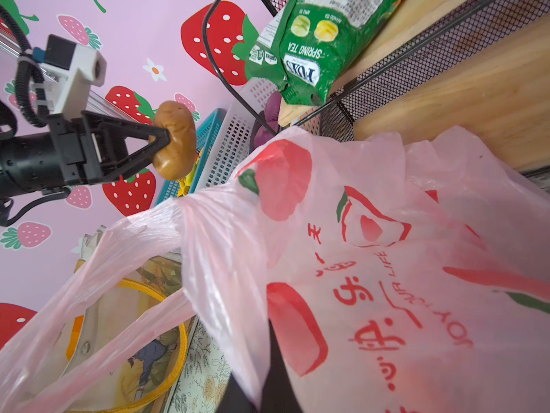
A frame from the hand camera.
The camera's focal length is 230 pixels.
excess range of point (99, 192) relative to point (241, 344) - 25.1 inches.
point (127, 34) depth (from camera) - 20.4 inches.
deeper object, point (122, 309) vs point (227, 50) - Point (227, 50).
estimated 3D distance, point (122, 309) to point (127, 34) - 22.6 inches.
